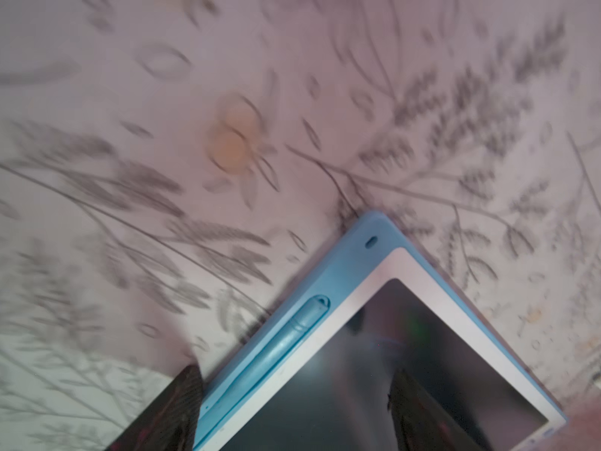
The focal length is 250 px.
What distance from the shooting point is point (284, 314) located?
0.088 meters

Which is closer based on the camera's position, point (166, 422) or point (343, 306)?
point (166, 422)

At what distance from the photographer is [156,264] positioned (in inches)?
2.88

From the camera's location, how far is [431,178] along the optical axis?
3.22 inches

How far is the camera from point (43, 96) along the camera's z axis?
0.053 meters

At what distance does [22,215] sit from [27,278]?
0.018m

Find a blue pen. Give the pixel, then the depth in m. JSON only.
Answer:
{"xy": [292, 332], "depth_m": 0.090}

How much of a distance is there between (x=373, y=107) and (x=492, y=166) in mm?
50

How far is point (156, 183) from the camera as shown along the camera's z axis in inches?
2.54

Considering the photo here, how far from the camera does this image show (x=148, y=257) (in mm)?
72

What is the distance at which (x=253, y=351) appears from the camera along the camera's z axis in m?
0.091

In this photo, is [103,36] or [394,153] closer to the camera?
[103,36]

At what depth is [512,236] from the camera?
3.99 inches

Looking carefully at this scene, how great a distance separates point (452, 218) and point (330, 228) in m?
0.046

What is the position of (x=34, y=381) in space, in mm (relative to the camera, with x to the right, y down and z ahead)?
(-85, 47, 80)

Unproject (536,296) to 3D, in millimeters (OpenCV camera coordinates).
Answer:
(117, 33, 122)
